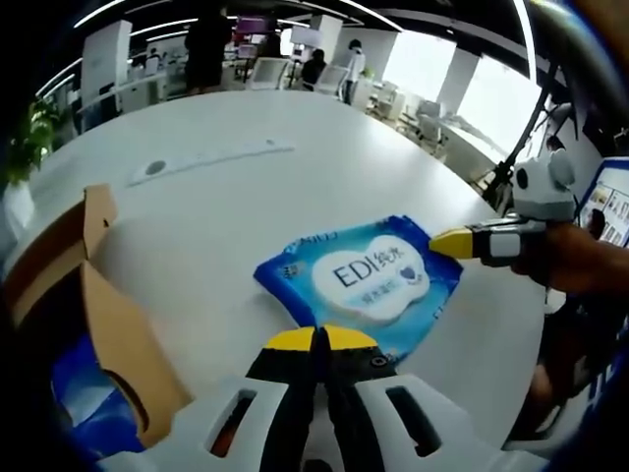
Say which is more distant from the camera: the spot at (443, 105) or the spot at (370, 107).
the spot at (370, 107)

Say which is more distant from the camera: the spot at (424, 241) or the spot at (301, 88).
the spot at (301, 88)

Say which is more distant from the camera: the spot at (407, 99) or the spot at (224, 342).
the spot at (407, 99)

